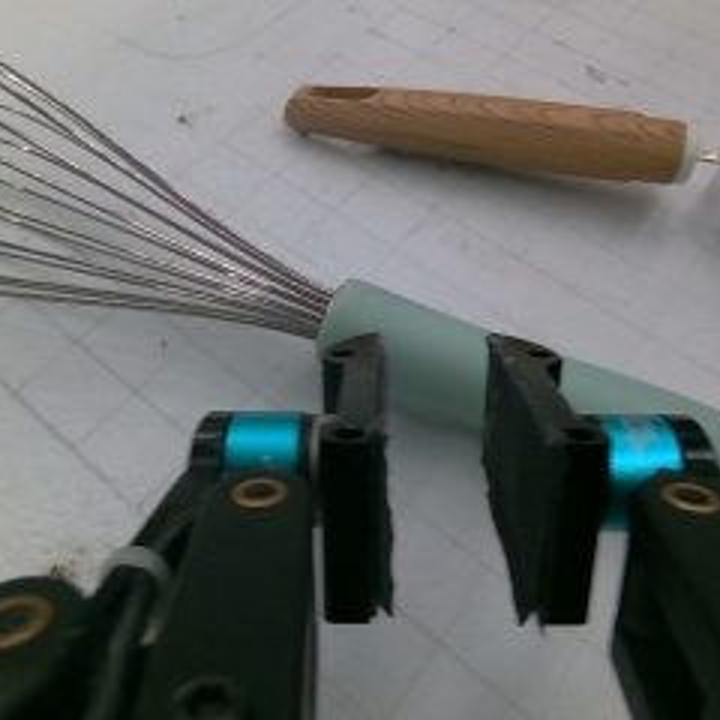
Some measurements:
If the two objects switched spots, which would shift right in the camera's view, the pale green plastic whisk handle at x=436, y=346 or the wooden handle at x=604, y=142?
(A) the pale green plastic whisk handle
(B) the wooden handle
A
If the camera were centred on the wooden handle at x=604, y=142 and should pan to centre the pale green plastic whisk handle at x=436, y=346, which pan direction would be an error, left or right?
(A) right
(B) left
A
